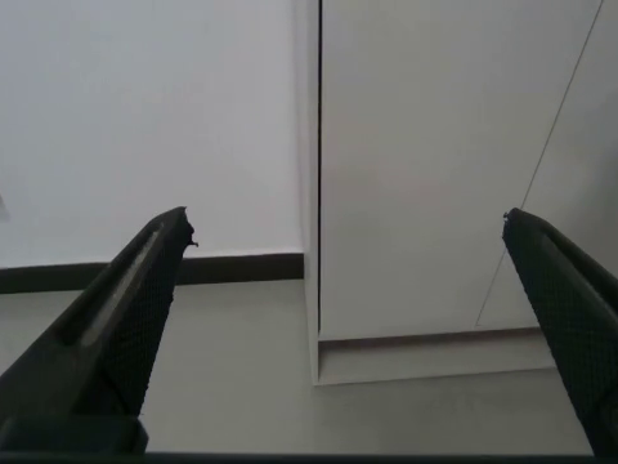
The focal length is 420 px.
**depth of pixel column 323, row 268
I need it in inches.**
22.9 inches.

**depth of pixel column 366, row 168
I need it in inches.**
19.1 inches.

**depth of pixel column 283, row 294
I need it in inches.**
36.2 inches.

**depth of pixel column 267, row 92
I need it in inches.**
28.3 inches.

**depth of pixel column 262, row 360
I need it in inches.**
31.8 inches.

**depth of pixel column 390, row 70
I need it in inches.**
16.4 inches.

